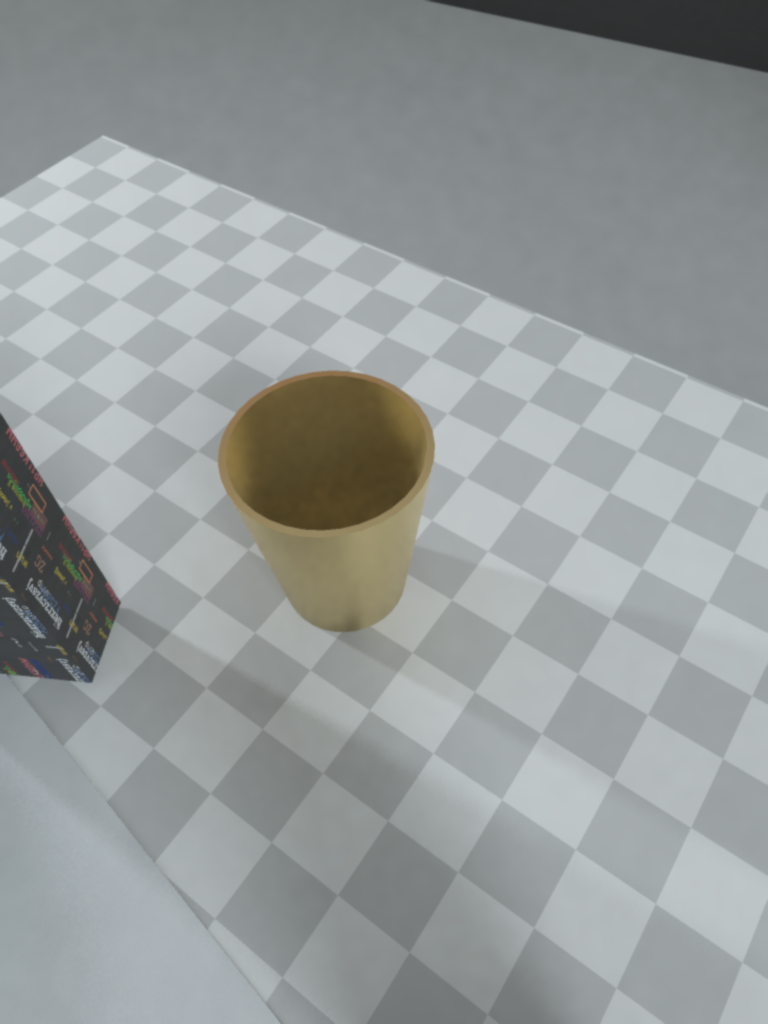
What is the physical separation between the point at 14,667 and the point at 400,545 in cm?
18.1

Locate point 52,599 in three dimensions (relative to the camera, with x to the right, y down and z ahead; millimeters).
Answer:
(-131, 34, 307)

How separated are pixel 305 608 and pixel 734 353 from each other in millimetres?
1532

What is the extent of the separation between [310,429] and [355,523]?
0.065 meters

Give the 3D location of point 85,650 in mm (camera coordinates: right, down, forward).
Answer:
(-130, 60, 338)

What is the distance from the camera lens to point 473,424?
0.431 metres

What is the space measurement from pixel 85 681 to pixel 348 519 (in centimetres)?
14.1

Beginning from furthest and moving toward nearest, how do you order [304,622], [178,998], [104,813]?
1. [304,622]
2. [104,813]
3. [178,998]

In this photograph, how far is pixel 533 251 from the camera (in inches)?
72.46

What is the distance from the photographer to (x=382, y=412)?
325 mm

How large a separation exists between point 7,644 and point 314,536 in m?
0.147

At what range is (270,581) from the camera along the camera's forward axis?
37.7cm

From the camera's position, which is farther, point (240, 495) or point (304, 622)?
point (304, 622)

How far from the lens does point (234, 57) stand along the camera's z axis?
8.088 feet

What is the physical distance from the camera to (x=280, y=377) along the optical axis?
45.8 centimetres

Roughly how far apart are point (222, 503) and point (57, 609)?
113 mm

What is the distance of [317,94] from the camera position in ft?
7.578

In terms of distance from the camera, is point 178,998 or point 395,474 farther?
point 395,474

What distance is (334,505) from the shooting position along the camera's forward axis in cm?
37.6

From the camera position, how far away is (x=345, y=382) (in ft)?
1.056

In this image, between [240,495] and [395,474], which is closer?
[240,495]

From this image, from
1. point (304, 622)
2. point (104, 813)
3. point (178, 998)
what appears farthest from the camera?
point (304, 622)

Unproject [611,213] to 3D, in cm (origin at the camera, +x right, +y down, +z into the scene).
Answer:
(55.9, -73.4, 191.7)
